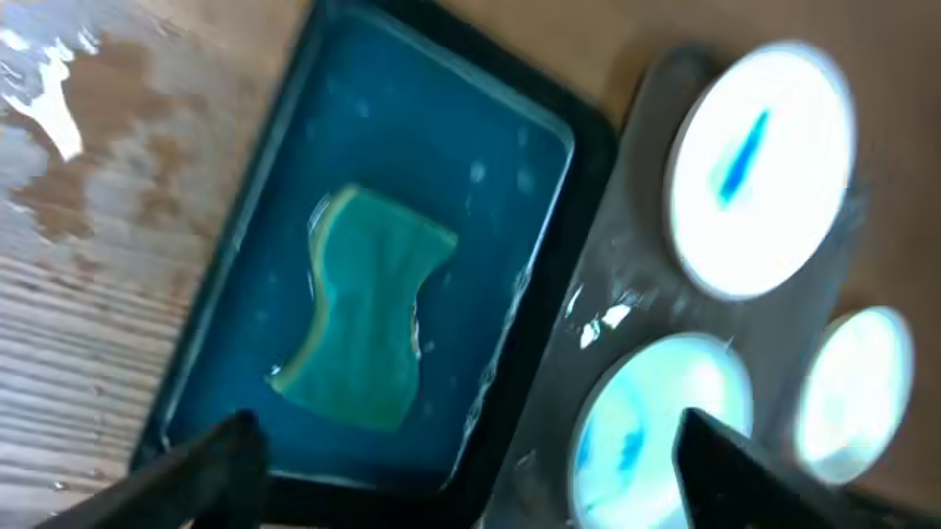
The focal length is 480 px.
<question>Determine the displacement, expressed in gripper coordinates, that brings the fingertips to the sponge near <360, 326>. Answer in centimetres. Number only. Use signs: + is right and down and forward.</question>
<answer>-5.8, 6.8, 14.1</answer>
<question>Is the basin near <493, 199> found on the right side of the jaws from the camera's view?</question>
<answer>yes</answer>
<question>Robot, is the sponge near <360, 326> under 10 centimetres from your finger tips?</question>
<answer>no</answer>
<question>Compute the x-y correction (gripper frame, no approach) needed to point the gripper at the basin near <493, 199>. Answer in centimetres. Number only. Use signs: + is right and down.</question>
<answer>1.4, 2.2</answer>
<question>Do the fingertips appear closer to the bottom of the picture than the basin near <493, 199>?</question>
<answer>yes</answer>
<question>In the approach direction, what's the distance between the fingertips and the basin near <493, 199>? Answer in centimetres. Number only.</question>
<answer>21.7</answer>
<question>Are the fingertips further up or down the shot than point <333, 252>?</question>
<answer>down</answer>
